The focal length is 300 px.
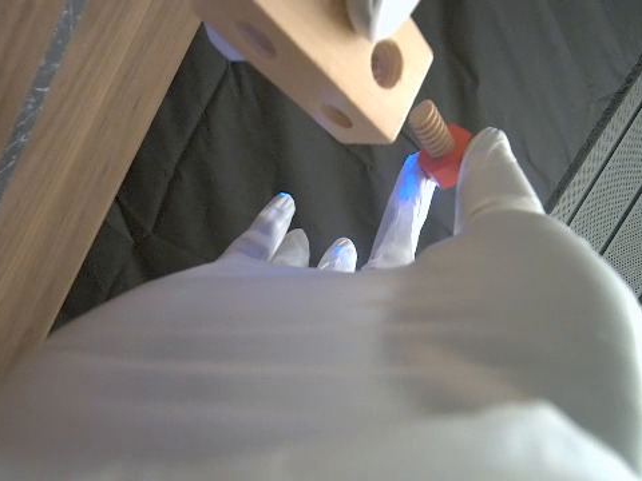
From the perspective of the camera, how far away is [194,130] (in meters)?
0.48

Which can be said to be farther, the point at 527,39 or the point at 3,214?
the point at 527,39

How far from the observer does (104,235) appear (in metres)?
0.48

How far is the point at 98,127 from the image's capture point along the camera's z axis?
1.035ft

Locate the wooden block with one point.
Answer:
(316, 70)

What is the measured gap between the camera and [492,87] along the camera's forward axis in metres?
0.60

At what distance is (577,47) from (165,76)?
0.82 meters

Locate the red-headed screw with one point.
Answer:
(432, 142)

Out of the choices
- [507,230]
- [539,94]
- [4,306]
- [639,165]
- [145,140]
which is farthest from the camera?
[639,165]

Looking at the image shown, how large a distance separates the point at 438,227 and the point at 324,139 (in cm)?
30.7

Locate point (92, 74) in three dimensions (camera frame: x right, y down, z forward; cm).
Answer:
(-18.5, -12.5, 26.1)

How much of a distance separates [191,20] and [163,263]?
1.085ft

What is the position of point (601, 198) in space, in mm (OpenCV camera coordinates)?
(1206, -168, 1203)

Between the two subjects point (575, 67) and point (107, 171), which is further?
point (575, 67)

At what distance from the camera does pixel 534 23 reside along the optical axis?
1.938 ft

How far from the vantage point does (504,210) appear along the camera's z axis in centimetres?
7.3

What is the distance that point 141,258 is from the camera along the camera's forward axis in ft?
1.64

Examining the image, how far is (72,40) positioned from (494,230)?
288 mm

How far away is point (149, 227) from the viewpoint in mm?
493
